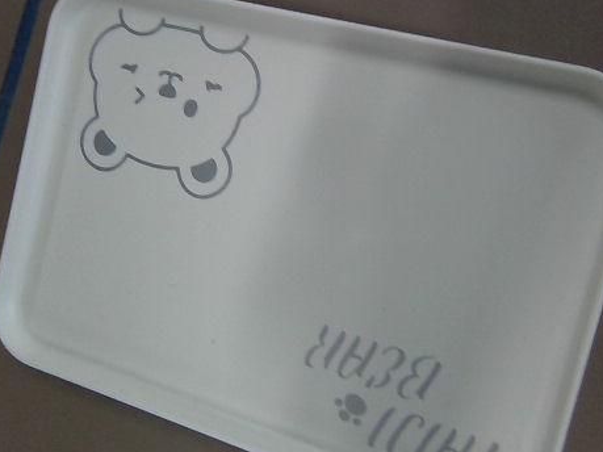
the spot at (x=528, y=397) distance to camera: 29.3cm.
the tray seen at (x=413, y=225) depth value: 30.2cm.
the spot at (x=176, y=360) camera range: 33.6cm.
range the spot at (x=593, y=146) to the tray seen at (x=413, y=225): 8.9cm.
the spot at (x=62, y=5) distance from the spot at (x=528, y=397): 31.7cm.
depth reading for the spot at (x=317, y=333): 31.7cm.
